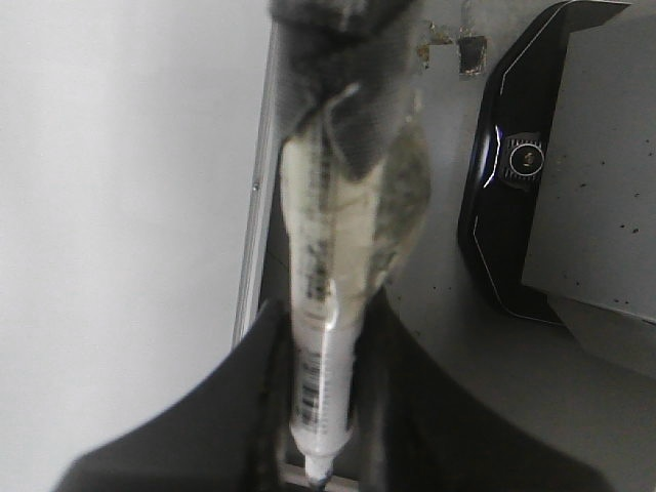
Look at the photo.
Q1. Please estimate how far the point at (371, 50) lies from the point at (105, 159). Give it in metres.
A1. roughly 0.227 m

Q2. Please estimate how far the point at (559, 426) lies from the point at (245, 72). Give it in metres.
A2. roughly 0.935 m

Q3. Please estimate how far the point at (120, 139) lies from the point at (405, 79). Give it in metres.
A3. roughly 0.224 m

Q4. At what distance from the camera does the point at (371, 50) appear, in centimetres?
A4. roughly 6.8 cm

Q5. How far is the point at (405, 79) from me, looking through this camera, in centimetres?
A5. roughly 7.6 cm

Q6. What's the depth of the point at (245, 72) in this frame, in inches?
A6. roughly 12.4 in

